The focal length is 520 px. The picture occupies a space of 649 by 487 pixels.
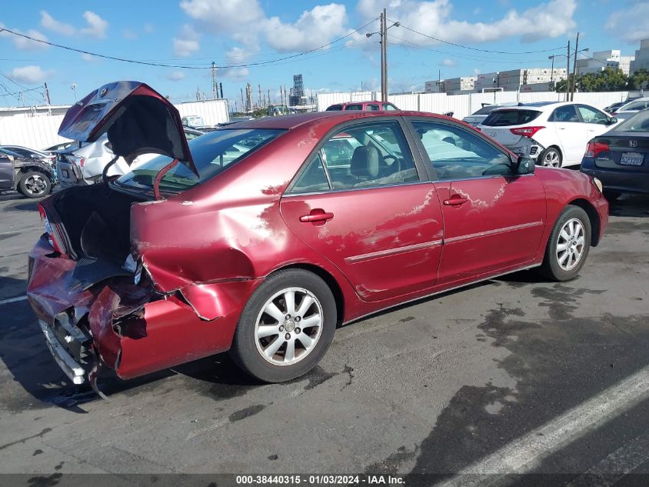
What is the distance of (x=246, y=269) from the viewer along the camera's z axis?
9.67 ft

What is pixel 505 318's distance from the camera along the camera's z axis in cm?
420

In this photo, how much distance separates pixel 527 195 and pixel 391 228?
59.7 inches

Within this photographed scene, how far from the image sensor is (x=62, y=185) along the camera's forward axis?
10.9 m

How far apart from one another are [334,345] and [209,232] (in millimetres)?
1436

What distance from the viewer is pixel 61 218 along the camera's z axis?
11.5ft

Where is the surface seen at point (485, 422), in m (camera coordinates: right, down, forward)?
(0.87, 0.97, 2.82)

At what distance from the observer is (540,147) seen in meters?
10.6

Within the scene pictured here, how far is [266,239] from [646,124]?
23.6 ft

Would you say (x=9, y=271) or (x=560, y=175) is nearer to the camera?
(x=560, y=175)

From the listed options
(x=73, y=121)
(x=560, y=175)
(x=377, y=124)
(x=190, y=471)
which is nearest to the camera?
(x=190, y=471)

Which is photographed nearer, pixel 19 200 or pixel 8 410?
pixel 8 410

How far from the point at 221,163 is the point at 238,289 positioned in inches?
33.8

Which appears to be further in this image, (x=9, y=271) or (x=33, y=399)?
(x=9, y=271)

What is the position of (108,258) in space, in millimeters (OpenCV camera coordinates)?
(-1420, 101, 3442)

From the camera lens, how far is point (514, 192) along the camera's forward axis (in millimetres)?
4282

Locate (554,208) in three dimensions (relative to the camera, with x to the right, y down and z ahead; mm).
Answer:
(2021, -310, 4591)

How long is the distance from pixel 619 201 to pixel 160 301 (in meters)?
8.74

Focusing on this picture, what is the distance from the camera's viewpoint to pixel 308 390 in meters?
3.23

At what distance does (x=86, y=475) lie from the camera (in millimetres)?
2523

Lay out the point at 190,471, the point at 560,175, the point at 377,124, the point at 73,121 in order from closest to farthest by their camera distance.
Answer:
the point at 190,471
the point at 73,121
the point at 377,124
the point at 560,175

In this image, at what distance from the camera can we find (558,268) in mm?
4849

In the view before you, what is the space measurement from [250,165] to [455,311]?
222 cm
